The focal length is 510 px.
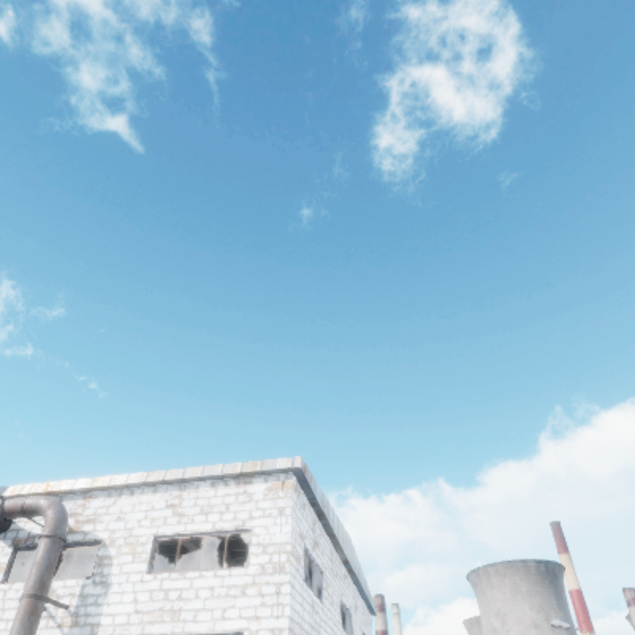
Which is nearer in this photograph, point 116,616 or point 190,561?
point 116,616

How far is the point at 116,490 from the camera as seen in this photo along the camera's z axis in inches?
586

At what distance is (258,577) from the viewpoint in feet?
40.2

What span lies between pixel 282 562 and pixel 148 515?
4.40m

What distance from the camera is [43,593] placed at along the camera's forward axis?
474 inches

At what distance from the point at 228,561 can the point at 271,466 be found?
8781mm

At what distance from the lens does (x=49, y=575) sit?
1235 centimetres

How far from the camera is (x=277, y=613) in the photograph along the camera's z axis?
1158 centimetres

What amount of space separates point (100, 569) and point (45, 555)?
1.52 metres

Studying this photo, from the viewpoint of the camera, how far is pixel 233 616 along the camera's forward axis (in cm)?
1172

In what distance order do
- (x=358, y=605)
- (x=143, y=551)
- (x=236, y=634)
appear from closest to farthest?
(x=236, y=634)
(x=143, y=551)
(x=358, y=605)

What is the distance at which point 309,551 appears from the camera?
14.7 m

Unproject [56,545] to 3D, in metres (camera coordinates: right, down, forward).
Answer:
(-7.00, 6.30, 12.82)

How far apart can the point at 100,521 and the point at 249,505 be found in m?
4.58

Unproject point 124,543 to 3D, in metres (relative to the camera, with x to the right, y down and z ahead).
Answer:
(-5.48, 6.62, 13.61)

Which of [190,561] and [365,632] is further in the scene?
[365,632]

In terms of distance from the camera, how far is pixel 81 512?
574 inches

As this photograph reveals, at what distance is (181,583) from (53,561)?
135 inches

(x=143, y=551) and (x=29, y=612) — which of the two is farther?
(x=143, y=551)

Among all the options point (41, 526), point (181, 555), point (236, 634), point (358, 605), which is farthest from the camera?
point (358, 605)

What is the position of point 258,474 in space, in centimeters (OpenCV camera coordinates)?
(-171, 478, 1421)

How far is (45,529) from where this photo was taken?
13.0 m

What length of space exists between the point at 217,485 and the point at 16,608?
246 inches
